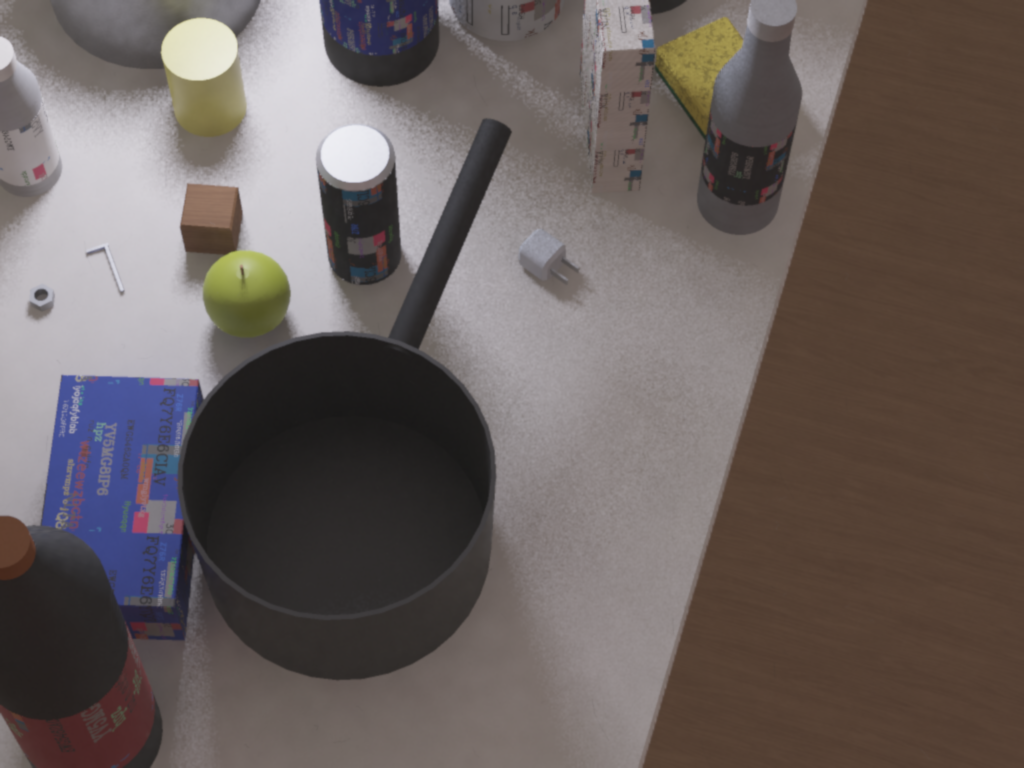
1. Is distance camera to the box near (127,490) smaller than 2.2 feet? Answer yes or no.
No
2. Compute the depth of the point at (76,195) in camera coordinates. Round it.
5 feet
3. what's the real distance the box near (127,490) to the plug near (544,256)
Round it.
1 foot
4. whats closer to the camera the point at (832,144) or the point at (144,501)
The point at (144,501)
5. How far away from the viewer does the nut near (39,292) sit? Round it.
5 feet
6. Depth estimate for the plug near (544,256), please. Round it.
5 feet
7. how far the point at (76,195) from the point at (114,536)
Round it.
1 foot
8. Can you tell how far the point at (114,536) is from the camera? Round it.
5 feet
